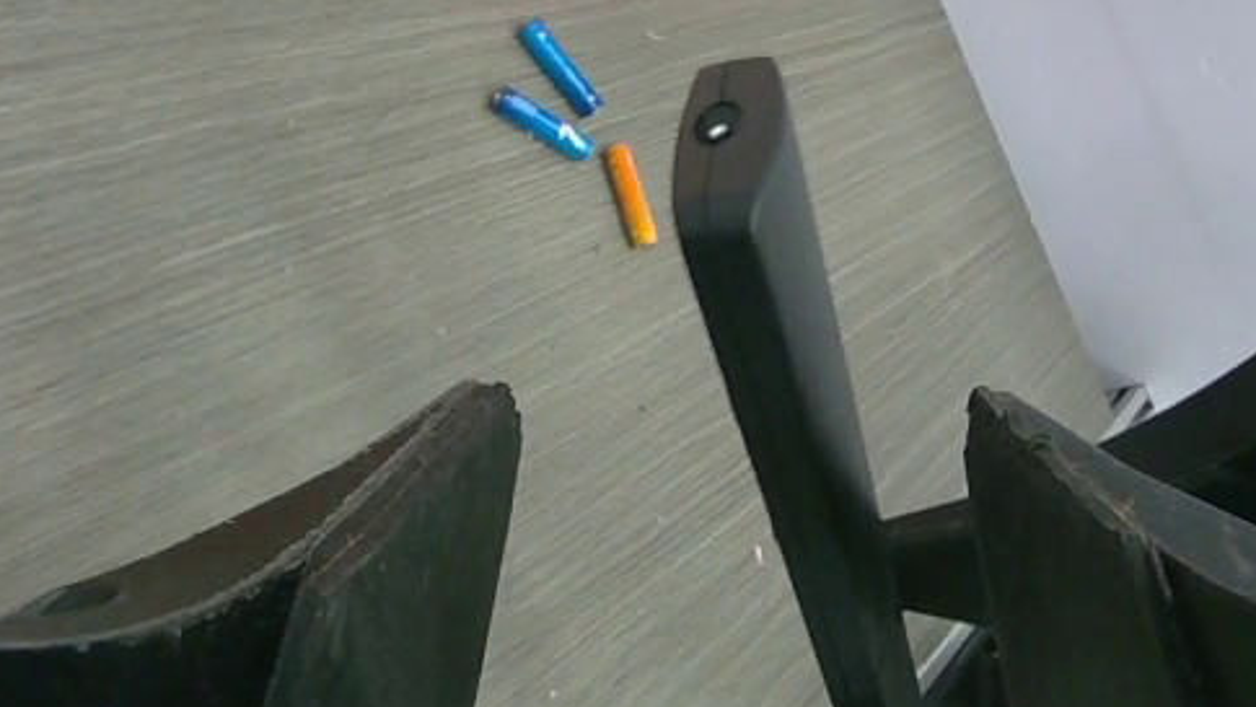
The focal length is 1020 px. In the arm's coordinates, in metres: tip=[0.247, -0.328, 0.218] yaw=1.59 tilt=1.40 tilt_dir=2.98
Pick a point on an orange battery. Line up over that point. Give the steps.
Orange battery: at (620, 161)
Where the gripper would land: (740, 415)
Gap right in the picture: about 0.109 m (measured in the arm's xy plane; from this camera angle, the point appears left of the landing spot)
Gap up in the picture: about 0.177 m
Picture right, in the arm's axes = (cos(yaw), sin(yaw)) = (cos(1.59), sin(1.59)) = (-0.019, 1.000)
Picture up, in the arm's axes = (-sin(yaw), cos(yaw)) = (-1.000, -0.019)
Move = gap right * picture right + gap up * picture up = 0.109 * (-0.019, 1.000) + 0.177 * (-1.000, -0.019) = (-0.179, 0.106) m
Goal = tip + move = (0.247, -0.328) + (-0.179, 0.106) = (0.068, -0.222) m
Distance to move = sqrt((-0.179)^2 + 0.106^2) = 0.208 m
Lined up before moving (within 0.02 m)? 0.208 >= 0.02, so no
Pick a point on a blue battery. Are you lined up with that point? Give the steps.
Blue battery: at (539, 40)
Where the gripper would land: (740, 415)
Gap right in the picture: about 0.066 m (measured in the arm's xy plane; from this camera angle, the point appears left of the landing spot)
Gap up in the picture: about 0.214 m
Picture right, in the arm's axes = (cos(yaw), sin(yaw)) = (cos(1.59), sin(1.59)) = (-0.019, 1.000)
Picture up, in the arm's axes = (-sin(yaw), cos(yaw)) = (-1.000, -0.019)
Move = gap right * picture right + gap up * picture up = 0.066 * (-0.019, 1.000) + 0.214 * (-1.000, -0.019) = (-0.215, 0.062) m
Goal = tip + move = (0.247, -0.328) + (-0.215, 0.062) = (0.032, -0.266) m
Distance to move = sqrt((-0.215)^2 + 0.062^2) = 0.224 m
Lined up (within 0.02 m)? 0.224 >= 0.02, so no
